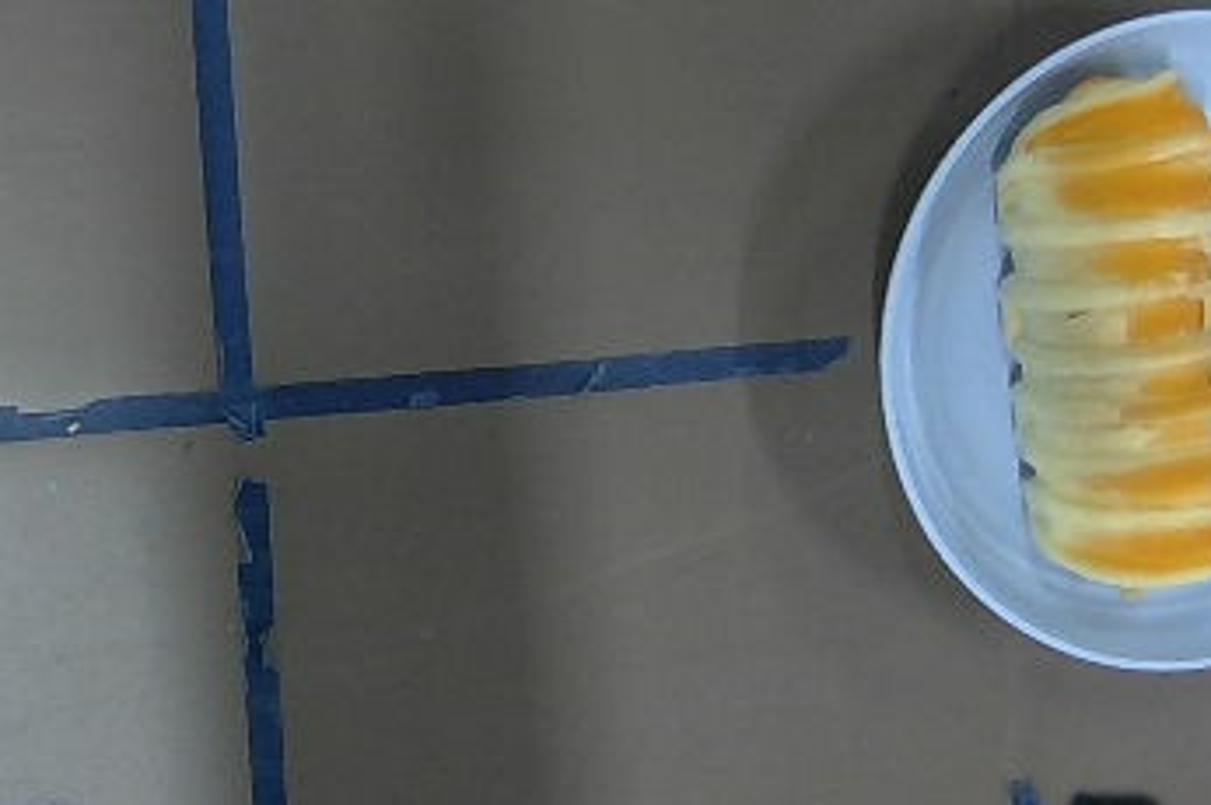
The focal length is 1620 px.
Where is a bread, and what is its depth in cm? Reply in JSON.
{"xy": [1125, 330], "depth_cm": 45.9}
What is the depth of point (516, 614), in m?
0.49
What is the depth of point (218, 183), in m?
0.46
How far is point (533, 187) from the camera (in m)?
0.48
